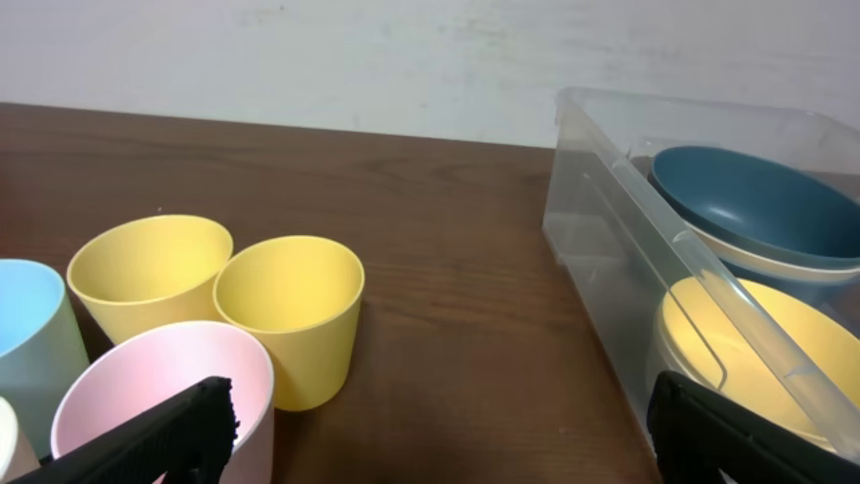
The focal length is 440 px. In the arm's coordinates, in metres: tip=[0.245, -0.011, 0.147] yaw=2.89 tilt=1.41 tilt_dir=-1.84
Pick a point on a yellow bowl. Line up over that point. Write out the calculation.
Yellow bowl: pixel (823, 338)
Going straight down, the gripper lands: below the image
Offset right in the image ≈ 0.256 m
Offset up in the image ≈ 0.127 m
Image right, in the arm's axes = (cos(yaw), sin(yaw)) = (cos(2.89), sin(2.89)) = (-0.969, 0.249)
Image up, in the arm's axes = (-sin(yaw), cos(yaw)) = (-0.249, -0.969)
Move = offset right × image right + offset up × image up = 0.256 × (-0.969, 0.249) + 0.127 × (-0.249, -0.969) = (-0.280, -0.059) m
Target = tip + move = (0.245, -0.011) + (-0.280, -0.059) = (-0.035, -0.070) m
Length of the move = √((-0.280)² + (-0.059)²) = 0.286 m
Lined up already (within 0.02 m)? 0.286 ≥ 0.02, so no
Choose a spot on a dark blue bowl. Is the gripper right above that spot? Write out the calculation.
Dark blue bowl: pixel (747, 199)
Going straight down, the gripper lands: below the image
Offset right in the image ≈ 0.309 m
Offset up in the image ≈ 0.297 m
Image right, in the arm's axes = (cos(yaw), sin(yaw)) = (cos(2.89), sin(2.89)) = (-0.969, 0.249)
Image up, in the arm's axes = (-sin(yaw), cos(yaw)) = (-0.249, -0.969)
Move = offset right × image right + offset up × image up = 0.309 × (-0.969, 0.249) + 0.297 × (-0.249, -0.969) = (-0.373, -0.211) m
Target = tip + move = (0.245, -0.011) + (-0.373, -0.211) = (-0.128, -0.222) m
Length of the move = √((-0.373)² + (-0.211)²) = 0.429 m
Lined up (within 0.02 m)? 0.429 ≥ 0.02, so no
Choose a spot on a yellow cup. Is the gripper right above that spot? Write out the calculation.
Yellow cup: pixel (290, 281)
Going straight down, the gripper lands: below the image
Offset right in the image ≈ -0.076 m
Offset up in the image ≈ 0.150 m
Image right, in the arm's axes = (cos(yaw), sin(yaw)) = (cos(2.89), sin(2.89)) = (-0.969, 0.249)
Image up, in the arm's axes = (-sin(yaw), cos(yaw)) = (-0.249, -0.969)
Move = offset right × image right + offset up × image up = -0.076 × (-0.969, 0.249) + 0.150 × (-0.249, -0.969) = (0.036, -0.164) m
Target = tip + move = (0.245, -0.011) + (0.036, -0.164) = (0.281, -0.175) m
Length of the move = √(0.036² + (-0.164)²) = 0.168 m
Lined up (within 0.02 m)? 0.168 ≥ 0.02, so no
